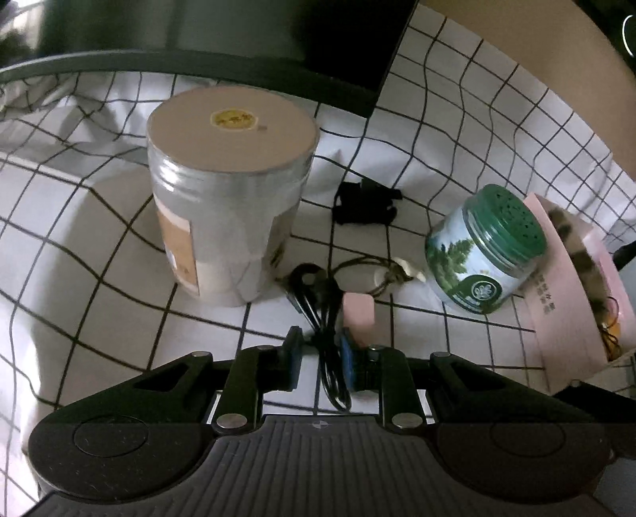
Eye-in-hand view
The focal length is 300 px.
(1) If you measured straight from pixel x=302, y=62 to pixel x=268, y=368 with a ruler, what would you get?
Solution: approximately 16.3 cm
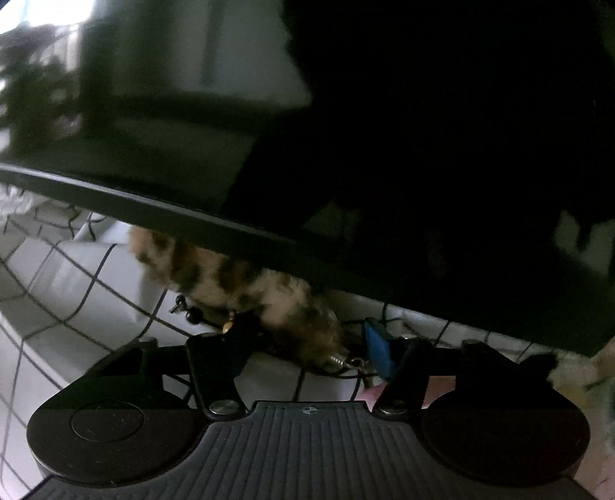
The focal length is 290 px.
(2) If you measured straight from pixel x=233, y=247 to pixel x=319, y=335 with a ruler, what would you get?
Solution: approximately 5.9 cm
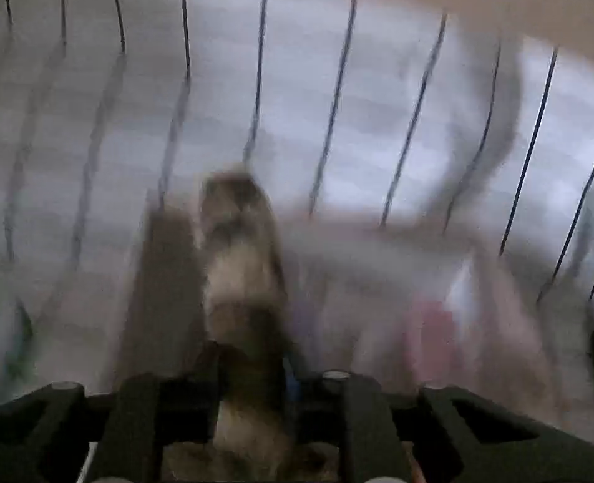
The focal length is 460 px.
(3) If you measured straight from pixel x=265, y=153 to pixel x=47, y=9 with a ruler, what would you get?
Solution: approximately 17.6 cm
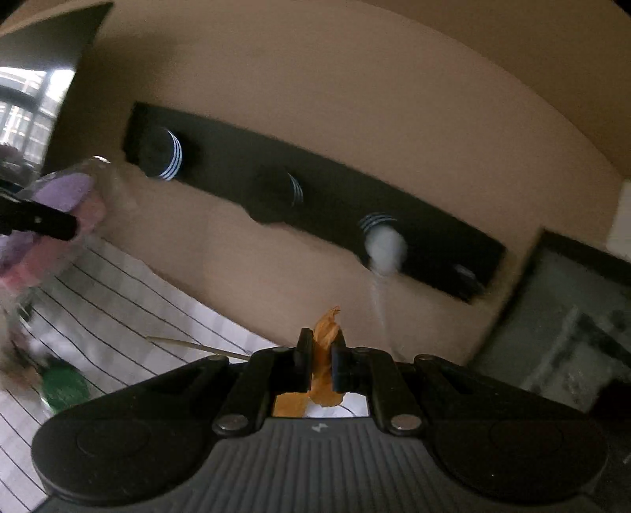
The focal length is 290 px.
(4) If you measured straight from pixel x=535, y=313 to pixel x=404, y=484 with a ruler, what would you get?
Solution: approximately 26.3 cm
